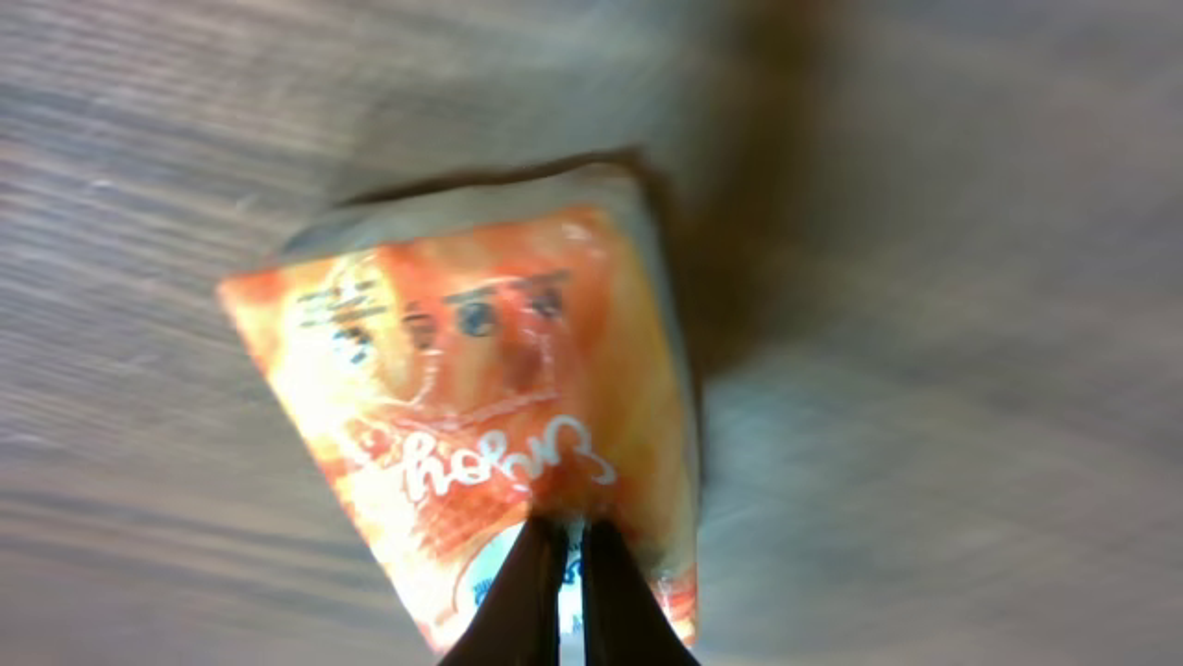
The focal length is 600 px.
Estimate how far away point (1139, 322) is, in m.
0.080
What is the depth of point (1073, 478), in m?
0.094
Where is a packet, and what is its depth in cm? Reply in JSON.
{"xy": [457, 330], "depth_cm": 8.1}
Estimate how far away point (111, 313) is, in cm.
11.7
